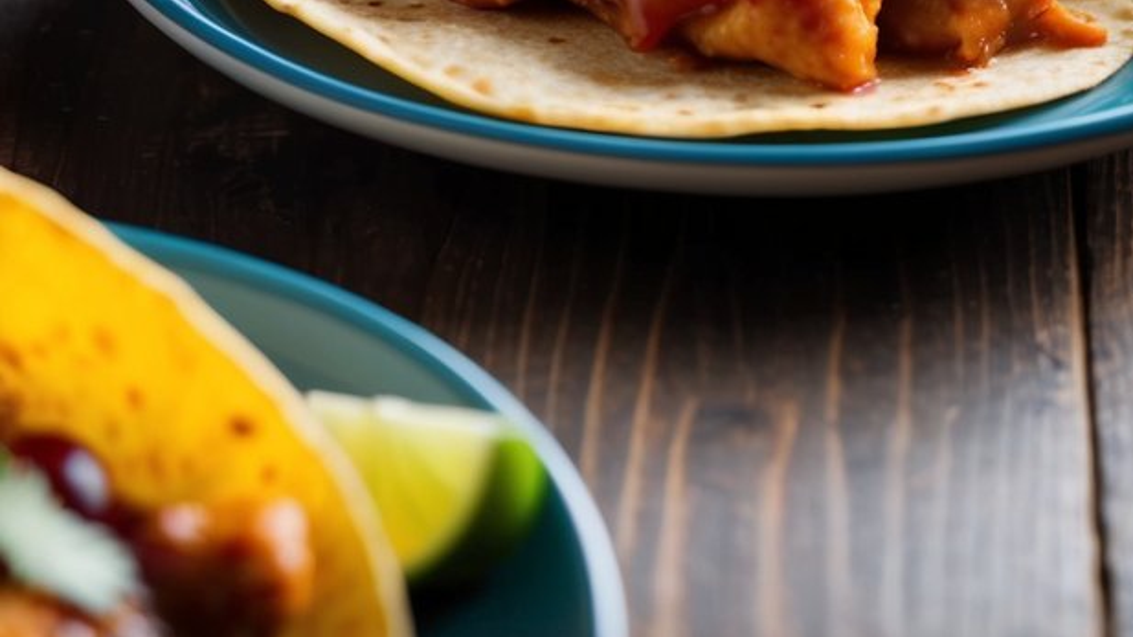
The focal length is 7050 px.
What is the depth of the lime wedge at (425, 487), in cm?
118.2
